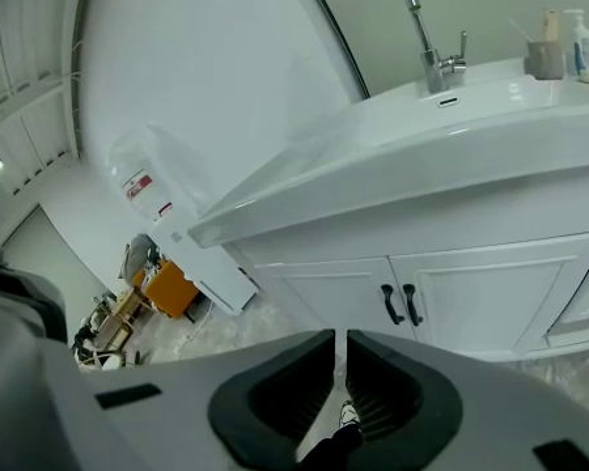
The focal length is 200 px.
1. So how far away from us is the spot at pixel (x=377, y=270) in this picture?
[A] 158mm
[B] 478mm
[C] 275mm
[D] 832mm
[C]
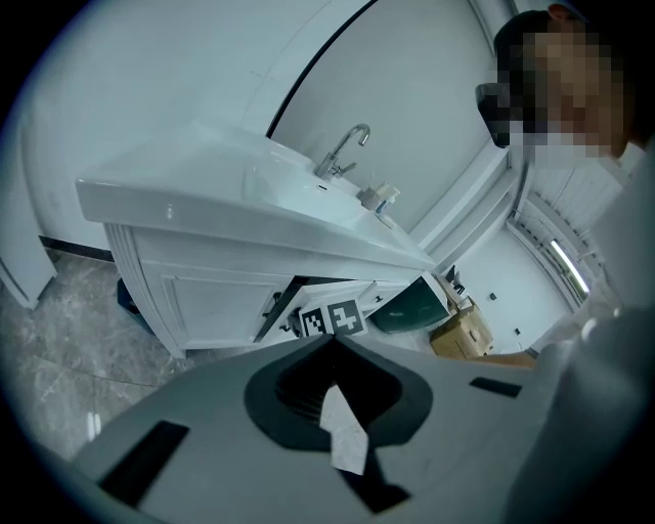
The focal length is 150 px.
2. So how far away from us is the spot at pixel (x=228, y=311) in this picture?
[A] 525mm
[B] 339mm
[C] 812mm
[B]
